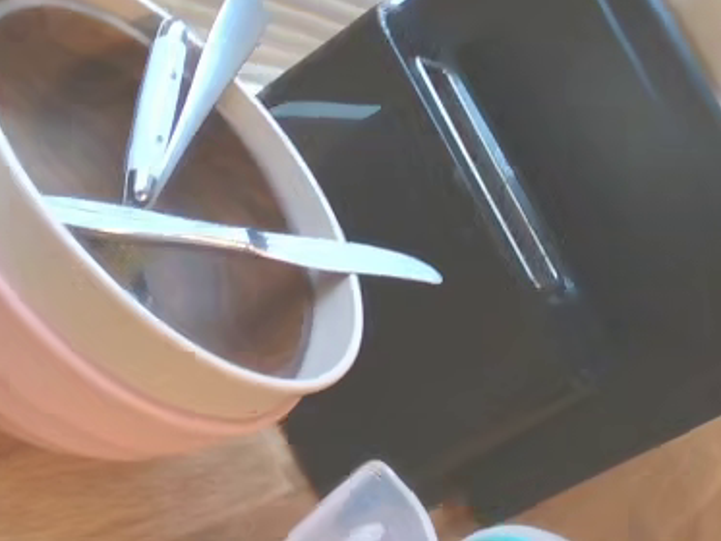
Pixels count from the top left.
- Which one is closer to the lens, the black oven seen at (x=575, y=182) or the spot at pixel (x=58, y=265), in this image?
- The spot at pixel (x=58, y=265) is in front.
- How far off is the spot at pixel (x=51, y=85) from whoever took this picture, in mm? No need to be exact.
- It's 476 mm away.
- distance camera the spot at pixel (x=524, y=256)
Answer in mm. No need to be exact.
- It's roughly 570 mm from the lens.
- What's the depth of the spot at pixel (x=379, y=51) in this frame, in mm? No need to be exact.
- 577 mm, roughly.
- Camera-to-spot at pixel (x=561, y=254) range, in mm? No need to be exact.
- Somewhere near 619 mm.
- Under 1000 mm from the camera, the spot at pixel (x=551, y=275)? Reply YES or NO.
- YES
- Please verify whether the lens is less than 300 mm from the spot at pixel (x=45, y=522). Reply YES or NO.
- NO
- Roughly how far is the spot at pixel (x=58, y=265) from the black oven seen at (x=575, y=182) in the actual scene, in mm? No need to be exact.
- About 349 mm.
